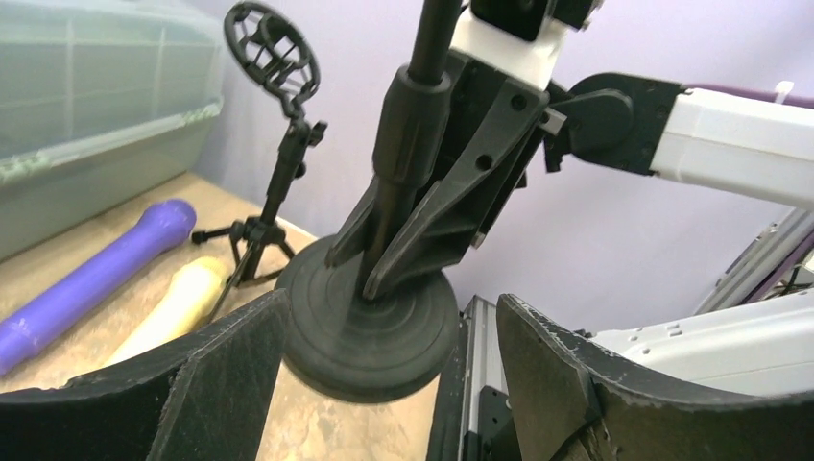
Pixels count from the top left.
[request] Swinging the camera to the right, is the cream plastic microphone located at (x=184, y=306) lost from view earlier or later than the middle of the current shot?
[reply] earlier
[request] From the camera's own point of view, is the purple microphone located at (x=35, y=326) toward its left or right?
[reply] left
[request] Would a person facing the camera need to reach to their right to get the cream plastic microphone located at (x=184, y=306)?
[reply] yes
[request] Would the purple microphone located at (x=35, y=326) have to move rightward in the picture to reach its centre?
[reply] yes
